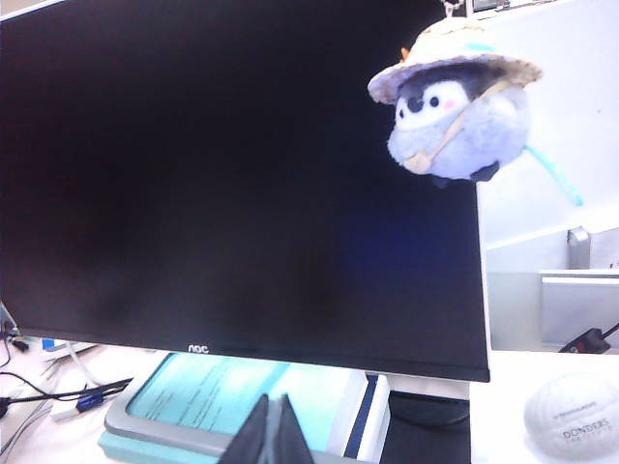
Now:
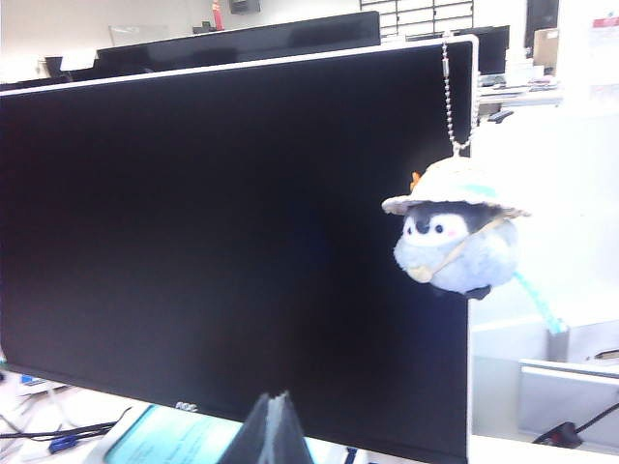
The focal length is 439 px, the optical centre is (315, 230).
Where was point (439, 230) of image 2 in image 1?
[434, 103]
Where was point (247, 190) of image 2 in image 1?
[223, 106]
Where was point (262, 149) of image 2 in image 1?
[232, 53]
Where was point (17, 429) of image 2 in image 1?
[43, 392]
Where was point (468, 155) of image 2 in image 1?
[463, 14]
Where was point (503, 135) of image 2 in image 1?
[507, 29]
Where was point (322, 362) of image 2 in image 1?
[328, 286]
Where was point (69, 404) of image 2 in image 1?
[92, 365]
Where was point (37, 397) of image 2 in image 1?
[61, 362]
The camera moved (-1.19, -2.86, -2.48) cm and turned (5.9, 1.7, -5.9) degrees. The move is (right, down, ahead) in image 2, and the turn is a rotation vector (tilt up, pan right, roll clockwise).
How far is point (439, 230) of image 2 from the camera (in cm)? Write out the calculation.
Match in image 1: (434, 103)
Lens distortion: small
Corrected for the turn = (434, 103) rotated by (-5.9, -1.7, 5.9) degrees = (427, 163)
Parallax in y = 163 - 230 = -67 px
Pixels from centre = 163 - 230 = -67 px
Depth = (focal length × move down - pixels from centre × move ahead) / parallax = (439 × (-2.86) - (-67) × (-2.48)) / (-67) = (-1255.54 - 166.16) / (-67) = -1421.7 / (-67) = 21.2 cm
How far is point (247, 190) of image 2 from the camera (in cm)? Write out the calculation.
Match in image 1: (223, 106)
Lens distortion: small
Corrected for the turn = (223, 106) rotated by (-5.9, -1.7, 5.9) degrees = (222, 144)
Parallax in y = 144 - 190 = -46 px
Pixels from centre = 144 - 230 = -86 px
Depth = (focal length × move down - pixels from centre × move ahead) / parallax = (439 × (-2.86) - (-86) × (-2.48)) / (-46) = (-1255.54 - 213.28) / (-46) = -1468.82 / (-46) = 31.9 cm
